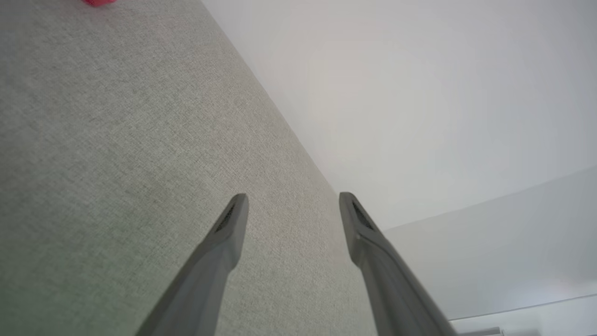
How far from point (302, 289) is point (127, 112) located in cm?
21.1

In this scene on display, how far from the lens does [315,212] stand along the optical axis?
31.0cm

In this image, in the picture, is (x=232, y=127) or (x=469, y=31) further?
(x=469, y=31)

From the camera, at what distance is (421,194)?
69.3 cm

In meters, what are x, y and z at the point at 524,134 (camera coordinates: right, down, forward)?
(0.565, -0.067, 0.540)

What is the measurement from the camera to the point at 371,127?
57.3 cm

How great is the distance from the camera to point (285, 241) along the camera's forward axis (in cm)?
22.9

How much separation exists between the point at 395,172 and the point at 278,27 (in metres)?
0.482

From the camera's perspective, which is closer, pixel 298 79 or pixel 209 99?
pixel 209 99

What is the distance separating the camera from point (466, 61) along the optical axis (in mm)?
458

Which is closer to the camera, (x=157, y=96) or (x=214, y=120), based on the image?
(x=157, y=96)

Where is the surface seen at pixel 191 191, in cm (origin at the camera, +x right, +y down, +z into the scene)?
(-7.6, 2.2, 16.6)

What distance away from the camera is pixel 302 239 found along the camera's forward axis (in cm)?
25.5

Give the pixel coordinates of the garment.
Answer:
[98,2]

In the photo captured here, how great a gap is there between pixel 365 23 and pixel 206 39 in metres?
0.319

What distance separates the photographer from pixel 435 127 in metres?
0.554

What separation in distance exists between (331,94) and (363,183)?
0.299m

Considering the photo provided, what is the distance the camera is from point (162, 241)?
0.449 ft
